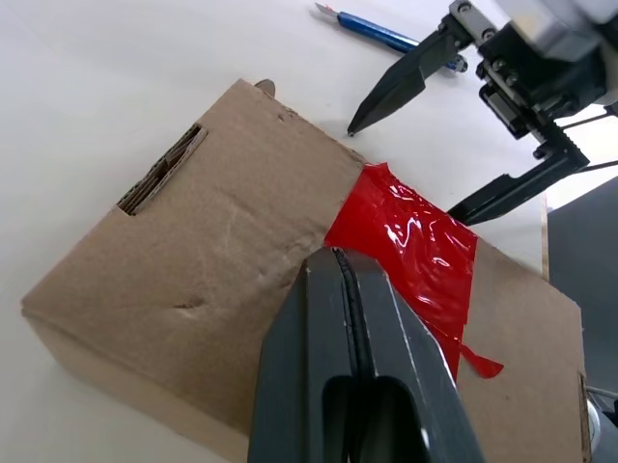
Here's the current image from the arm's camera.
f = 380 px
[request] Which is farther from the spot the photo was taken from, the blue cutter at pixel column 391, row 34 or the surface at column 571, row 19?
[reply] the blue cutter at pixel column 391, row 34
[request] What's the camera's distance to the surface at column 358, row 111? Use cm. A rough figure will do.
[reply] around 22 centimetres
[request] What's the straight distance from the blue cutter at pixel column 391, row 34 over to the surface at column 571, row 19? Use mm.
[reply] around 165 millimetres
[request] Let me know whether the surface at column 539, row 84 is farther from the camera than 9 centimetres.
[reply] yes
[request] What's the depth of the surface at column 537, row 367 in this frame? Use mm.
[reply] around 120 millimetres
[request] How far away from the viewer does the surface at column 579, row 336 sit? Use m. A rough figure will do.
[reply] around 0.13 metres
